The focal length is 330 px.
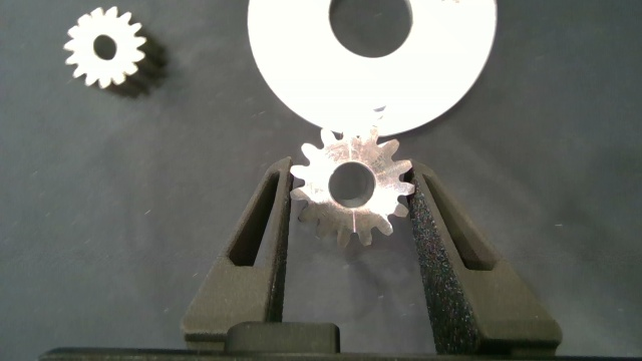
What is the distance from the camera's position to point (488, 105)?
19.1 cm

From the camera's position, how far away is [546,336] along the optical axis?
0.206ft

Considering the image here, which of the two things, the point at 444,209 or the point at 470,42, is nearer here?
the point at 444,209

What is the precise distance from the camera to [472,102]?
19.1 cm

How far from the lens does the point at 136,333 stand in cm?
19.4

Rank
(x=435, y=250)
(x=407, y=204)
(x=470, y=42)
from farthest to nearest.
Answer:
(x=470, y=42) > (x=407, y=204) > (x=435, y=250)

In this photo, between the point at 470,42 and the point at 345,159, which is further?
the point at 470,42

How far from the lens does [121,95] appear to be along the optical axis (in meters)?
0.20

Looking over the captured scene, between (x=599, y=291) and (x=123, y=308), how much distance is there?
0.28 meters

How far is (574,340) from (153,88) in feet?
0.96

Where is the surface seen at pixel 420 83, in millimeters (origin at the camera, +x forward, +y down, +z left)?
(184, -55, -57)

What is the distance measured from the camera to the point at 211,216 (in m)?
0.19

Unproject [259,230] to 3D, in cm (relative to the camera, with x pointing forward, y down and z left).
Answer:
(9.3, 1.4, 1.8)

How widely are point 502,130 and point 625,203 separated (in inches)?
3.28

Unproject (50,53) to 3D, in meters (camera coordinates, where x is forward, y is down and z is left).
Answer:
(0.196, -0.077, 0.164)

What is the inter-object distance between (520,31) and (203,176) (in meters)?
0.21

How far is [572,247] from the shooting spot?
190 mm

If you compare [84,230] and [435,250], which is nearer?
[435,250]

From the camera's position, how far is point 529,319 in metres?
0.07

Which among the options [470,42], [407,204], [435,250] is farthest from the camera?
[470,42]

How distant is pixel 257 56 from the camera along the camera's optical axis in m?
0.19

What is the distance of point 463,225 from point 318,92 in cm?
12.2

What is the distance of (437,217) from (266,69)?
13.7 cm
